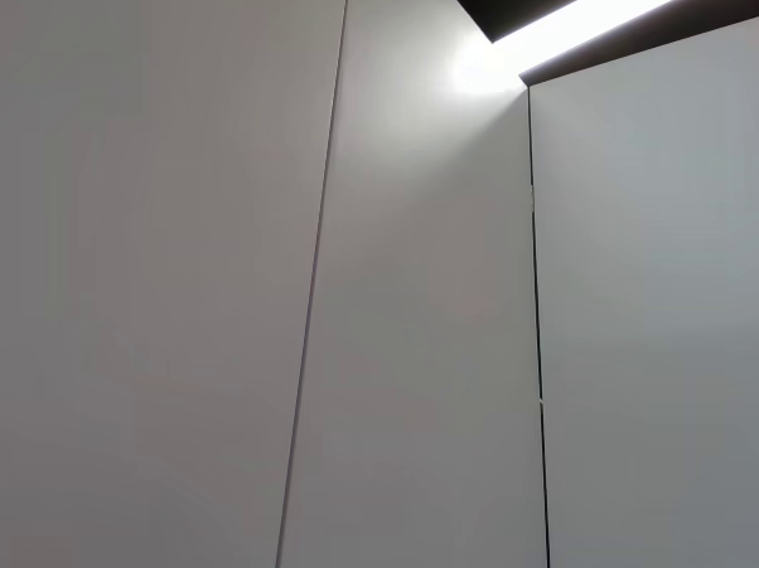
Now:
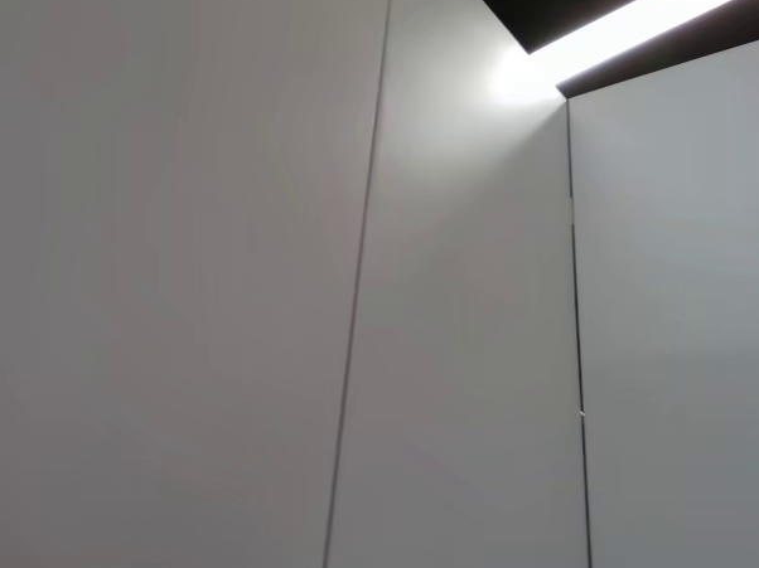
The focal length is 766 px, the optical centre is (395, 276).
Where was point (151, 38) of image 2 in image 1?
[96, 19]
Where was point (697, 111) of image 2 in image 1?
[657, 100]
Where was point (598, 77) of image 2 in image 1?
[560, 66]
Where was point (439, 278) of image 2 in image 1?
[400, 269]
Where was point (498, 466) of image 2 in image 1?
[460, 457]
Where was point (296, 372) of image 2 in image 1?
[253, 366]
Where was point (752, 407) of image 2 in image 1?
[710, 394]
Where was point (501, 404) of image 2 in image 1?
[463, 395]
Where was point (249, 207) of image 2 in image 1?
[201, 195]
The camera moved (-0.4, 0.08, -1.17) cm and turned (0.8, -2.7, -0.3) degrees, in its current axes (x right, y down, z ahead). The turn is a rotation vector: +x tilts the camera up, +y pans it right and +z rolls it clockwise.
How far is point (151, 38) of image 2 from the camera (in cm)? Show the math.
Match in image 1: (96, 19)
Lens distortion: small
Corrected for the turn = (96, 19) rotated by (-0.8, 2.7, 0.3) degrees = (139, 34)
Shift in x = 139 - 151 = -12 px
Pixels from centre = 139 - 395 = -256 px
Depth = (focal length * move right - pixels from centre * move ahead) / shift = (766 * (-0.4) - (-256) * (-1.17)) / (-12) = (-306.4 - 299.52) / (-12) = -605.92 / (-12) = 50.5 cm
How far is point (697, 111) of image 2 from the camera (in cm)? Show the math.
Match in image 1: (657, 100)
Lens distortion: small
Corrected for the turn = (657, 100) rotated by (-0.8, 2.7, 0.3) degrees = (698, 110)
Shift in x = 698 - 697 = 1 px, too small to triangulate
Depth: about 100.4 cm
